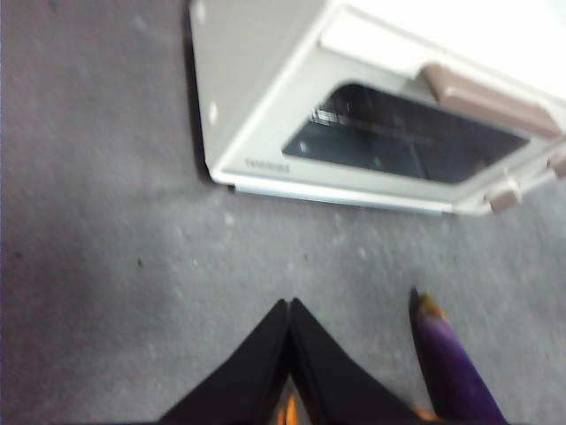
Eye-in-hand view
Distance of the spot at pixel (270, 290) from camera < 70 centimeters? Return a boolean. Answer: true
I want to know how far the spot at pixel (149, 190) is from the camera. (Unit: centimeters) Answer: 32.5 centimeters
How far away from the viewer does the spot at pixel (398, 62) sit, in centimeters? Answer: 24.2 centimeters
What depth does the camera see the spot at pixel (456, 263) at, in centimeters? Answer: 48.9 centimeters
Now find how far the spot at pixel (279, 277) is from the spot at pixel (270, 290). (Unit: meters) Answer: 0.016 meters
